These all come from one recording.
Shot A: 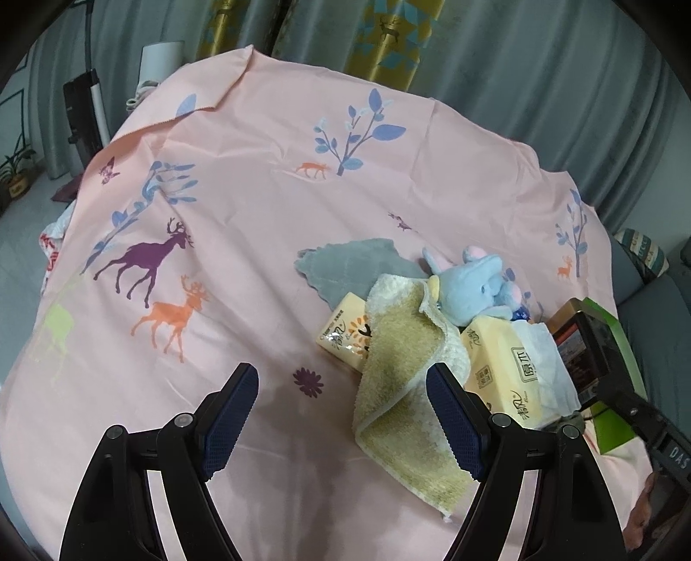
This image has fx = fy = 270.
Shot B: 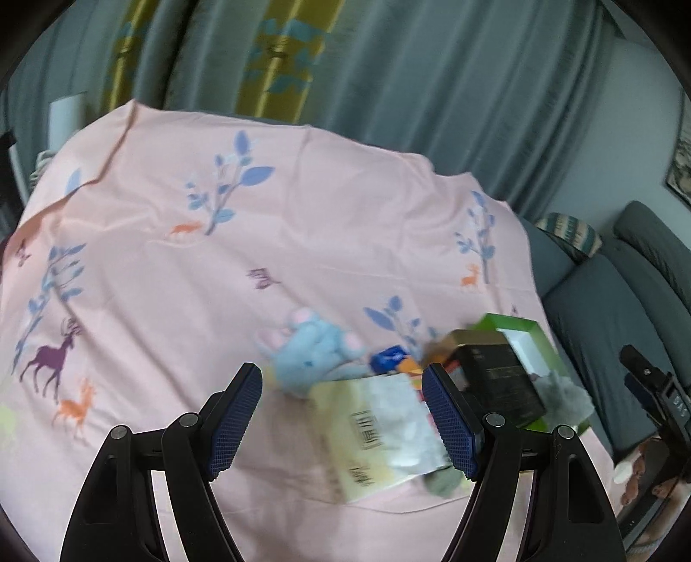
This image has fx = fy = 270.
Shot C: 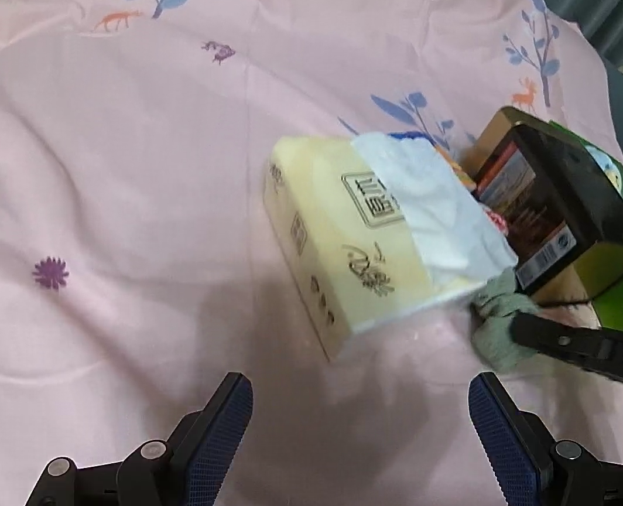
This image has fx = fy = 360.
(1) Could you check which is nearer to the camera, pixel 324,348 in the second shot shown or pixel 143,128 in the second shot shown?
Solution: pixel 324,348 in the second shot shown
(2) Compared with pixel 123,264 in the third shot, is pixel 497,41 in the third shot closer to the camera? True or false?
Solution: false
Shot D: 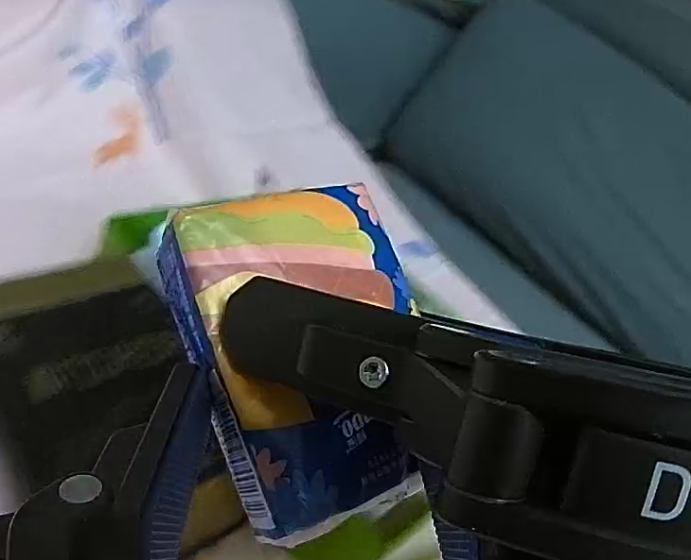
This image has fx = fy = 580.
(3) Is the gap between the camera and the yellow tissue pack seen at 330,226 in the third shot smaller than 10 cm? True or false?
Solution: false
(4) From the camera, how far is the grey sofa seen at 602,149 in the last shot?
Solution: around 72 cm
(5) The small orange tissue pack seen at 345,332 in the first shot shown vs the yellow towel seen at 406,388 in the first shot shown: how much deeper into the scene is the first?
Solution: around 4 cm
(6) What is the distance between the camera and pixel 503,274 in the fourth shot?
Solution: around 74 cm
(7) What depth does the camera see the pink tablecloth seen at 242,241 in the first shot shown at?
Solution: around 26 cm
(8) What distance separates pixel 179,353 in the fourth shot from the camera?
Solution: around 27 cm
